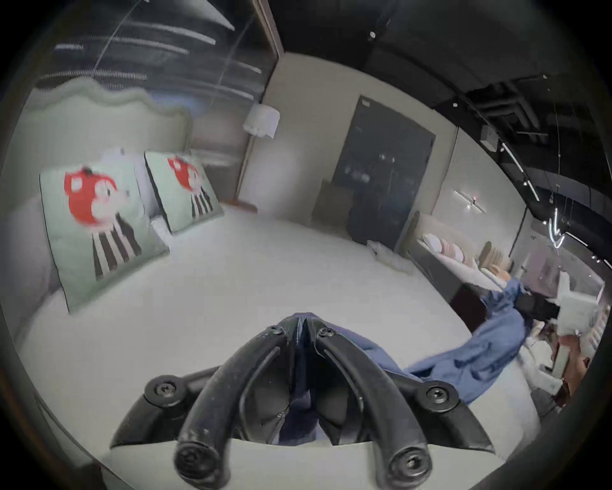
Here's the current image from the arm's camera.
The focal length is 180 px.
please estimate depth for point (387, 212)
Approx. 279cm
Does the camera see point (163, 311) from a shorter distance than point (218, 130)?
Yes
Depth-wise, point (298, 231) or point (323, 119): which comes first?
Point (298, 231)
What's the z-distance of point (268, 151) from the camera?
Approx. 240cm
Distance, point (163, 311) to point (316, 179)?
Approx. 257cm
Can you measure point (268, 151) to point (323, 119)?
Approx. 95cm
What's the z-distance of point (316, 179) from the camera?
Approx. 259cm
